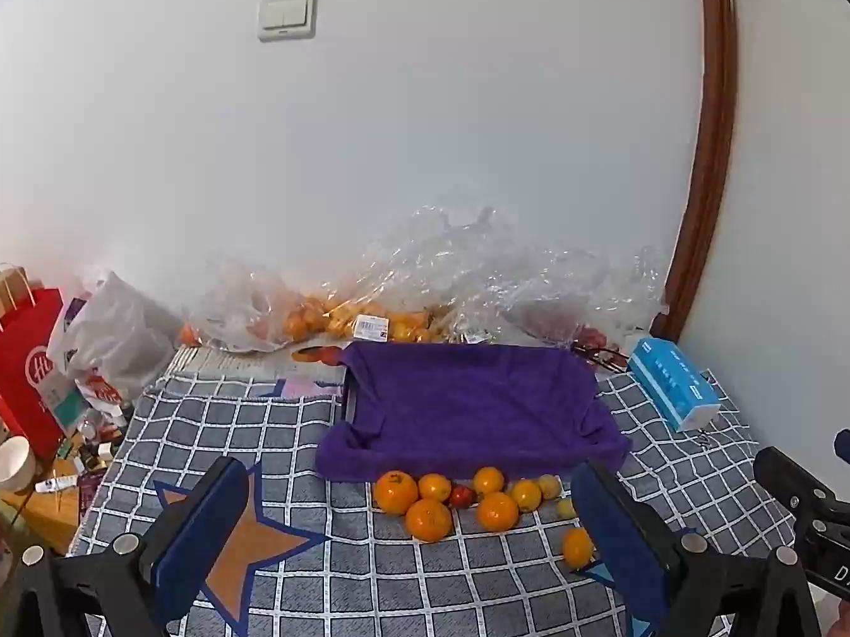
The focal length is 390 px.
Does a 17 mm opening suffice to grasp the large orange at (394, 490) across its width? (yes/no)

no

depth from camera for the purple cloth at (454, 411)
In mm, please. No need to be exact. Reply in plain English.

The distance between the camera and the purple cloth at (454, 411) comes out to 481 mm.

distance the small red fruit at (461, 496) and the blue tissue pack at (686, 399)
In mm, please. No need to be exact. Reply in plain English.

The small red fruit at (461, 496) and the blue tissue pack at (686, 399) sit about 348 mm from each other.

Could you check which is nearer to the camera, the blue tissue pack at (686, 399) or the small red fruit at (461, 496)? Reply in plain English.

Depth-wise, of the blue tissue pack at (686, 399) and the small red fruit at (461, 496), the nearer is the small red fruit.

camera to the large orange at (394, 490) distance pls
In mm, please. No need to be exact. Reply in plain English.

Judging by eye, the large orange at (394, 490) is 344 mm from the camera.

